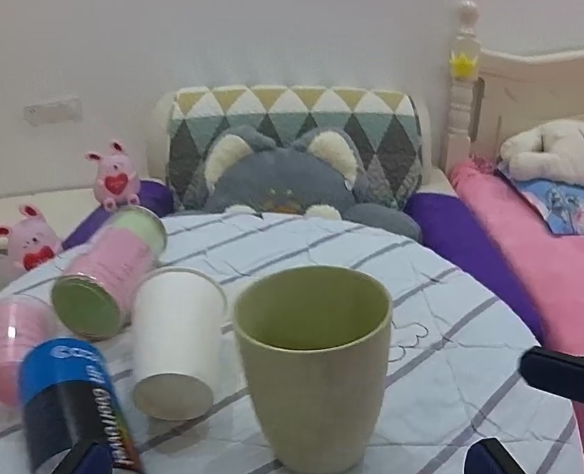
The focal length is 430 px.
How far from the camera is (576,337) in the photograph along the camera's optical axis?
56.1cm

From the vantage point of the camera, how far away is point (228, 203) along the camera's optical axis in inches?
38.55

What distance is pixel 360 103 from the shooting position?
1102 mm

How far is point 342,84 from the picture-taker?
1188 millimetres

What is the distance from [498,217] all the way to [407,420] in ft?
2.645

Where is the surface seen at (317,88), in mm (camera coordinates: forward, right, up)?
(1153, 72, 421)

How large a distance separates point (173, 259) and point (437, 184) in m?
0.842

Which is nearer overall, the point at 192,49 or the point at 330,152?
the point at 330,152

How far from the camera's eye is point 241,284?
0.396m

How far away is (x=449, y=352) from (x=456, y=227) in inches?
23.39

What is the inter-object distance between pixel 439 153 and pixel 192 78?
30.15 inches

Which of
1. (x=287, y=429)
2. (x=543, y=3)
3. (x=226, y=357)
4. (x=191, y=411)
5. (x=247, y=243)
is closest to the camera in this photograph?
(x=287, y=429)

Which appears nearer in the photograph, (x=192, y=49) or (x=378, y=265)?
(x=378, y=265)

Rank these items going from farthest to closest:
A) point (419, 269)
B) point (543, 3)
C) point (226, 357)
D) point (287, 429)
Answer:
point (543, 3), point (419, 269), point (226, 357), point (287, 429)

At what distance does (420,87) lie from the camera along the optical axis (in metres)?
1.167

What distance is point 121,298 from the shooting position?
1.046ft

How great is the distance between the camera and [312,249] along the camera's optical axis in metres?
0.460

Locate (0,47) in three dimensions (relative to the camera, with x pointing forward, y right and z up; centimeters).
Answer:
(115.1, -100.1, 73.3)

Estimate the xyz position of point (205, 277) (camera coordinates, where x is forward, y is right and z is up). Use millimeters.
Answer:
(298, -61, -28)

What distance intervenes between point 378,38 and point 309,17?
198mm

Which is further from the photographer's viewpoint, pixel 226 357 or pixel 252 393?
pixel 226 357

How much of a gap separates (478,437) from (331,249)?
10.33 inches

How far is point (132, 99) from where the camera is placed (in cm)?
124.8
